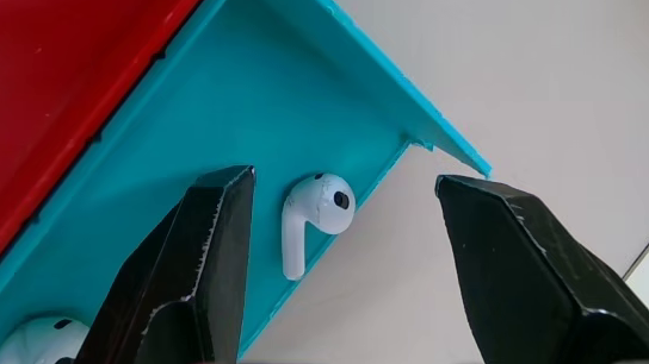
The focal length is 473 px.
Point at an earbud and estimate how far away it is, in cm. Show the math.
Position in the image: (314, 215)
Opposite edges: (282, 248), (344, 180)
Size in pixels = sqrt((344 - 282)^2 + (248 - 180)^2) = 92 px
True size: about 2.4 cm
Distance from the camera = focal length * true size / size in pixels = 473 * 2.4 / 92 = 12.3 cm
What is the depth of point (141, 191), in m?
0.099
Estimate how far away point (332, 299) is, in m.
0.134
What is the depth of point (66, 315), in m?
0.101
